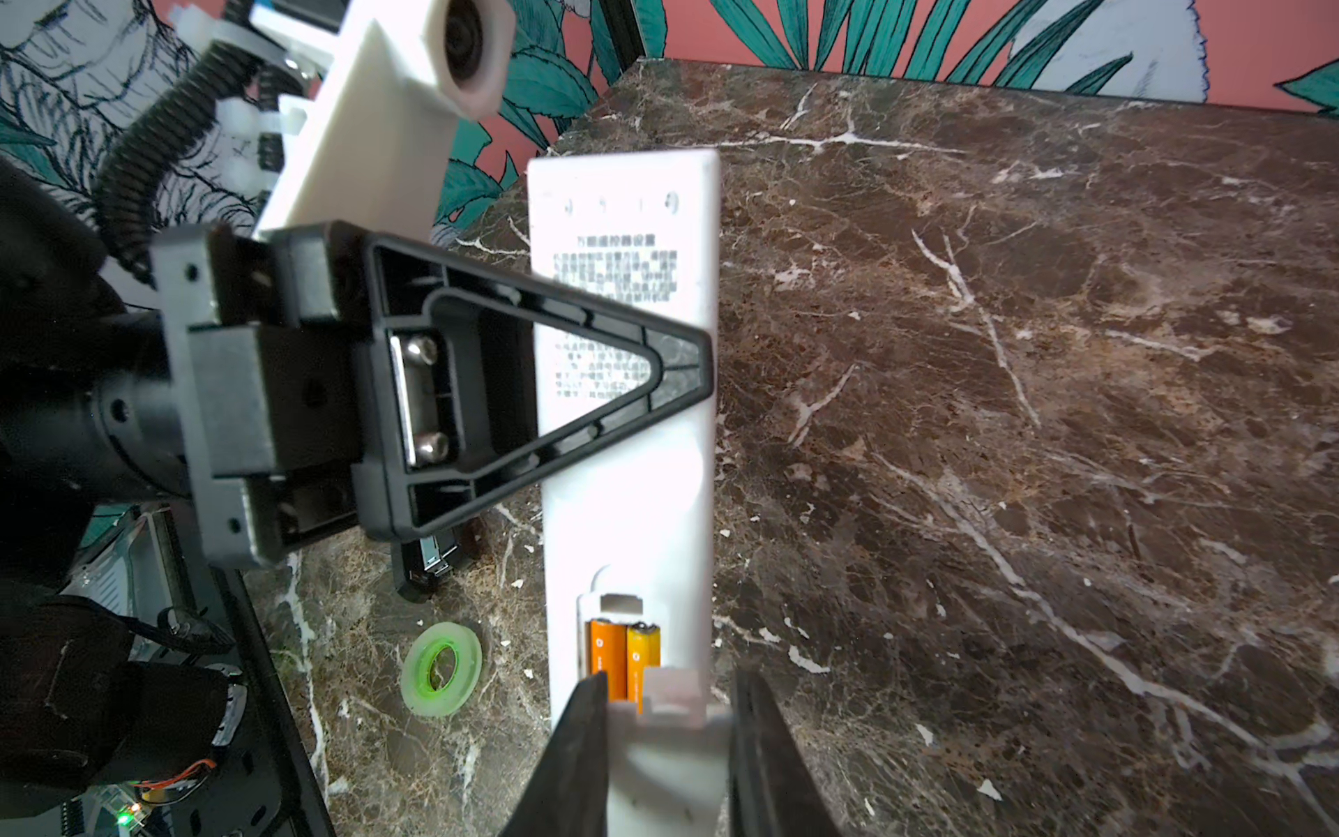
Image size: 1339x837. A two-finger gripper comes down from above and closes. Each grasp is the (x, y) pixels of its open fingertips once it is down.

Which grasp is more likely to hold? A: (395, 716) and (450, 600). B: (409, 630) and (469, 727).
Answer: B

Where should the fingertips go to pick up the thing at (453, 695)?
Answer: [[422, 739], [461, 607]]

